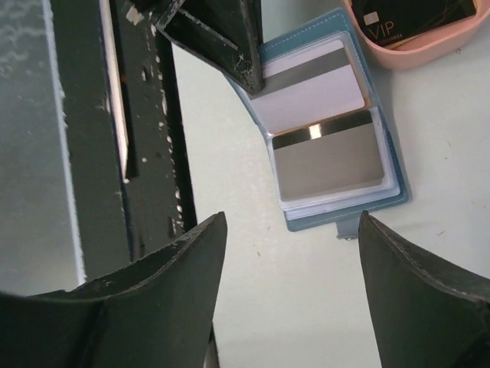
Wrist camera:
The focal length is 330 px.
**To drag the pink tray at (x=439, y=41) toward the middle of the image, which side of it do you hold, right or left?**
left

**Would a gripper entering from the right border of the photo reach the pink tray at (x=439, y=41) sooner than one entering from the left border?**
yes

